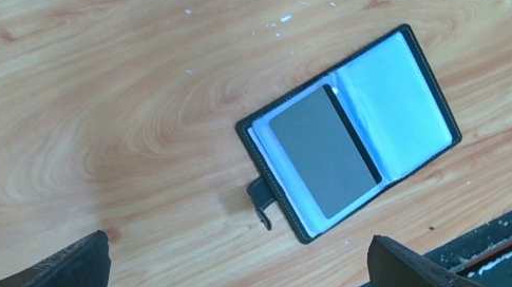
[request] Suppose the photo fades out column by column, beginning on the left. Is the card holder at x=360, y=126 gone before the middle of the picture?
[reply] no
[request] Is it true that the part of the card holder at x=360, y=126 is anywhere but the left half of the image?
[reply] yes
